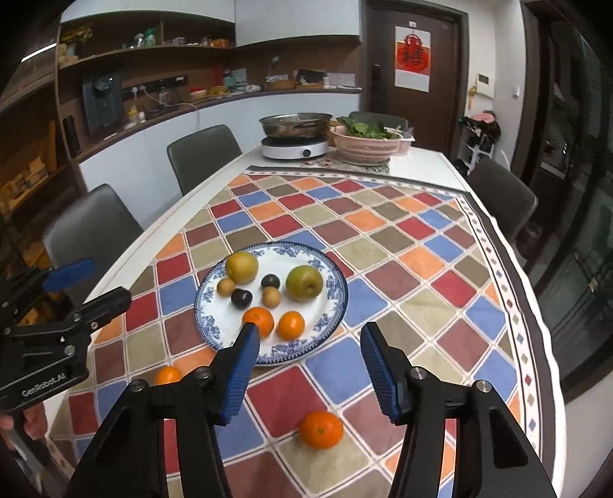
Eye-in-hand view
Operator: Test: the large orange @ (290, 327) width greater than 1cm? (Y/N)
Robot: Y.
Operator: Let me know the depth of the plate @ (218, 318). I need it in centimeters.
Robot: The camera is 29.8cm from the plate @ (218, 318).
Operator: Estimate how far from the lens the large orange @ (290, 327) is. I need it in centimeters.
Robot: The camera is 26.8cm from the large orange @ (290, 327).
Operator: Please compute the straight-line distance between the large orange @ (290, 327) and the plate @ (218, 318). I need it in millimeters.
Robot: Just about 106mm.
